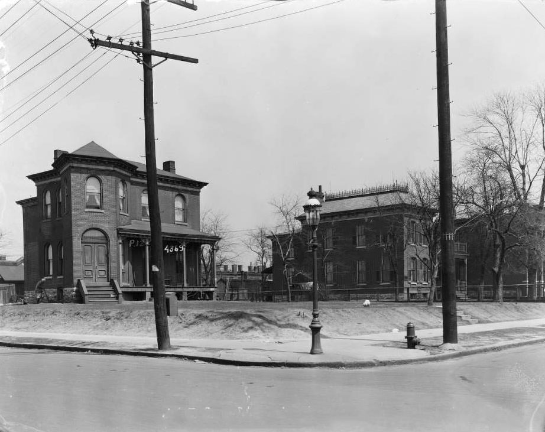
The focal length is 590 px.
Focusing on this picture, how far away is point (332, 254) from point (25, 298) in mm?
27498

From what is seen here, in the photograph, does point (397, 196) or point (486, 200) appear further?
point (397, 196)

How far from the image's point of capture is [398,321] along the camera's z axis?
22078 millimetres

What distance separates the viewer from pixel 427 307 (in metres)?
25.6

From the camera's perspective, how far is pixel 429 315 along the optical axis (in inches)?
961

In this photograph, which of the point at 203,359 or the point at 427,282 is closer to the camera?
the point at 203,359

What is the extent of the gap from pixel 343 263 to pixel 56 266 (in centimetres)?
2647

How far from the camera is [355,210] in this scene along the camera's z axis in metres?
51.8

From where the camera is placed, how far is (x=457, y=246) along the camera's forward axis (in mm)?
57406

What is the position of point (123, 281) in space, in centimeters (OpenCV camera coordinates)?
(-894, 393, 3519)

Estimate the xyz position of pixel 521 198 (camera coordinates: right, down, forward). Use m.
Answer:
(15.88, -1.13, 37.53)

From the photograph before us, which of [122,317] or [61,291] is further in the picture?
[61,291]

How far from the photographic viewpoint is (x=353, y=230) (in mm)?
52906

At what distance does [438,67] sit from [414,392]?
9299 mm

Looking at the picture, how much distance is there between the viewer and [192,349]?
1575 centimetres

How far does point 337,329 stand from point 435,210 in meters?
19.6

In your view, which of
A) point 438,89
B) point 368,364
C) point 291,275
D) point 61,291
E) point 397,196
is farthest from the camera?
point 291,275

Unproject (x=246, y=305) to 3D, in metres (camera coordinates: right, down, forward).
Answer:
(-1.25, 4.24, 27.88)

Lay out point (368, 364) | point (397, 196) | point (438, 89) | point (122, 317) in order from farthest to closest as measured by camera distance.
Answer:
point (397, 196) > point (122, 317) > point (438, 89) > point (368, 364)

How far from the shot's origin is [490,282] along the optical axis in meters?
60.8

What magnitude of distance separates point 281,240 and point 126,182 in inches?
930

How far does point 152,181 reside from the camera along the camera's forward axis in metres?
15.9

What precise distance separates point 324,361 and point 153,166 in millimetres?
6922
